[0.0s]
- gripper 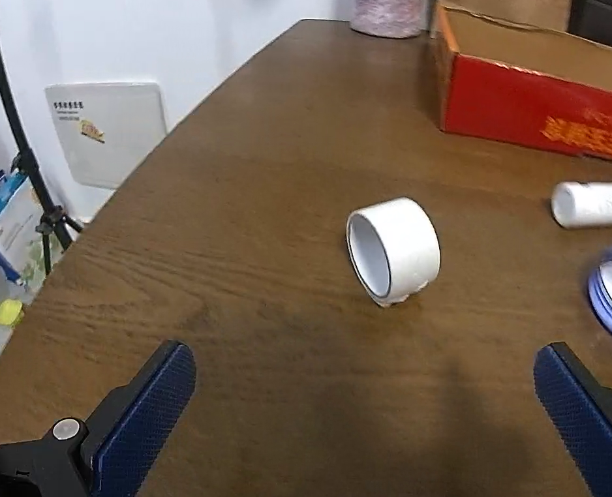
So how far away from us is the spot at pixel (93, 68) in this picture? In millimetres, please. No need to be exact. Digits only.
804
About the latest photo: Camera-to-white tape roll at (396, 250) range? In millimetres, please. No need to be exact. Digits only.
164
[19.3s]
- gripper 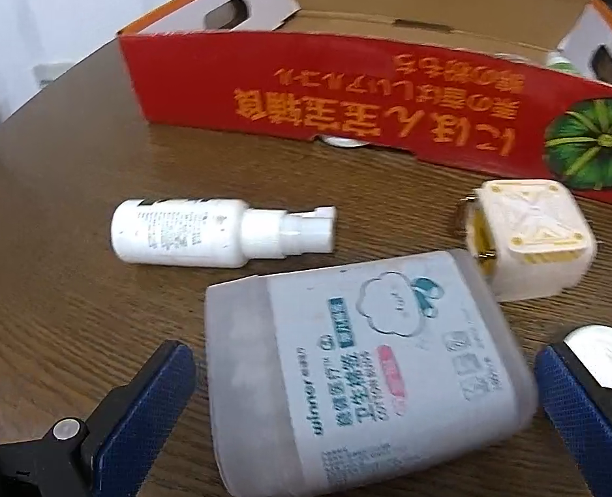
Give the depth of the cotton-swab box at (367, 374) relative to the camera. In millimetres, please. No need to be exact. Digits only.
94
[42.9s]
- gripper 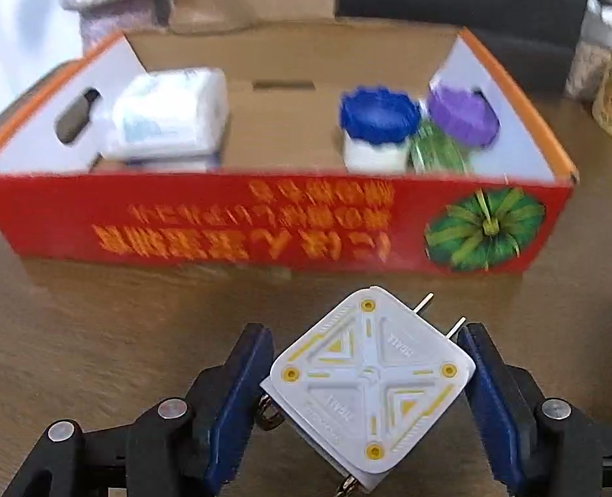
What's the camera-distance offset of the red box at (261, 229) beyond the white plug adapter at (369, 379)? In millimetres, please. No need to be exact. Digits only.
91
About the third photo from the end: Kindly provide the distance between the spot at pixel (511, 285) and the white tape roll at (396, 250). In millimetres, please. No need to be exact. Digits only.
81
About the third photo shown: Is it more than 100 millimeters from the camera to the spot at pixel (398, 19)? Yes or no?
yes
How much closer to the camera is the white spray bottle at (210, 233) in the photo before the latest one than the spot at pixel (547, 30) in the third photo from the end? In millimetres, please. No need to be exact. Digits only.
231
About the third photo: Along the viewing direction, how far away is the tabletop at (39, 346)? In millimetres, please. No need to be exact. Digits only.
179
